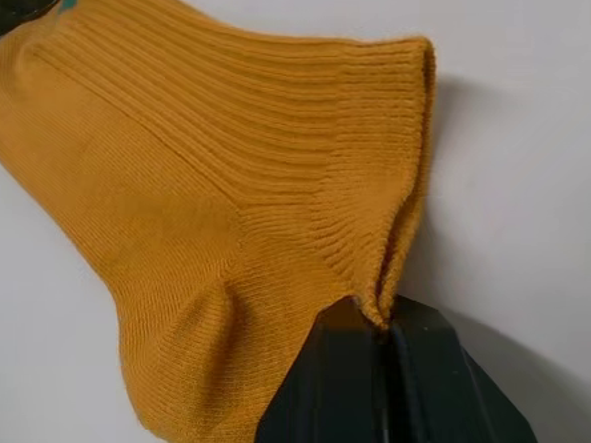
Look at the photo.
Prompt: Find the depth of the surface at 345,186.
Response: roughly 10.7 centimeters

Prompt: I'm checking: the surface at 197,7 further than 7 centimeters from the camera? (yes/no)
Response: yes

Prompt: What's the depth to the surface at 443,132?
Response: roughly 10.2 centimeters

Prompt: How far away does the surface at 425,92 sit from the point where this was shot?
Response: roughly 10.3 centimeters

